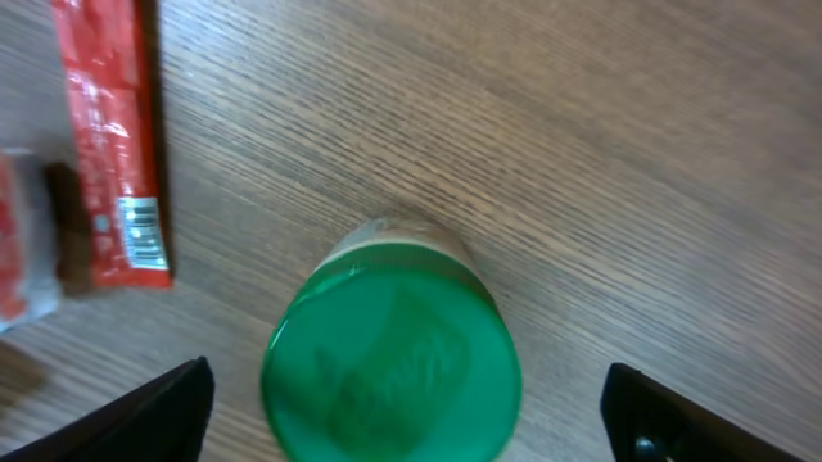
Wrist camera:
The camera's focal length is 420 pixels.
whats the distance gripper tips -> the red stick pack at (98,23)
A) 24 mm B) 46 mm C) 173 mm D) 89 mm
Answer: C)
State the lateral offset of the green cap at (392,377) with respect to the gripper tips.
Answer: Left: 3 mm.
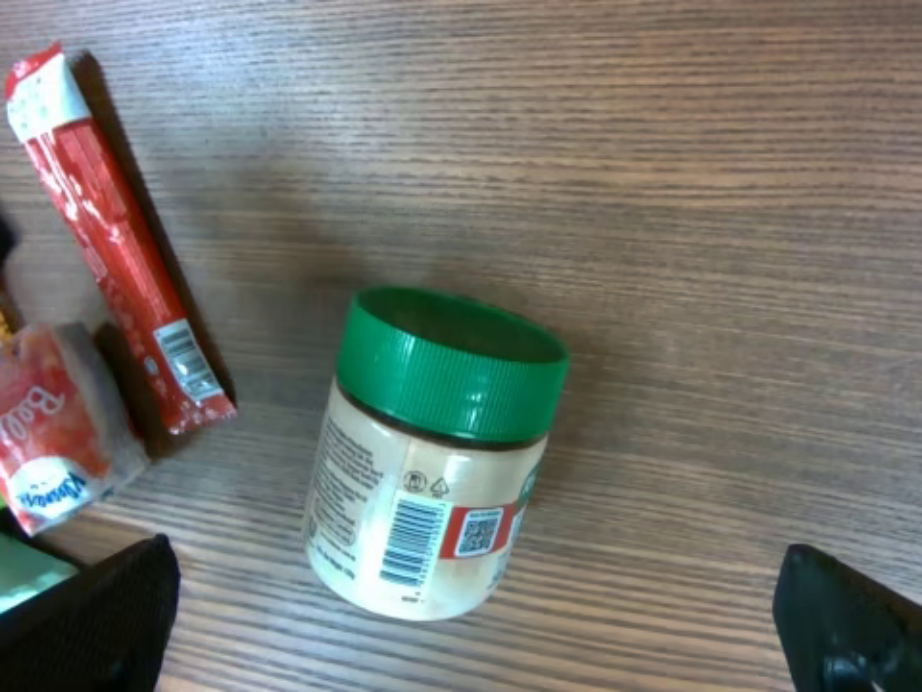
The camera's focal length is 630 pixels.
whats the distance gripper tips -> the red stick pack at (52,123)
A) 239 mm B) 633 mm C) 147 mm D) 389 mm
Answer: A)
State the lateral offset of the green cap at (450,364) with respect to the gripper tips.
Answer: Left: 7 mm.
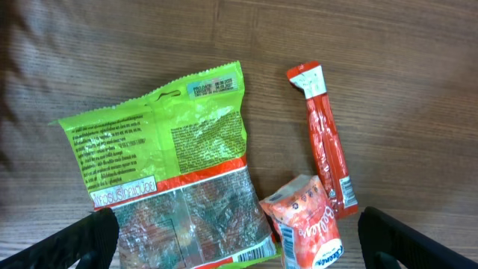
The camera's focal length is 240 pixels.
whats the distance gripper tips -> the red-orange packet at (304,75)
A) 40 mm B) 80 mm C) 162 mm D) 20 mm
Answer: C)
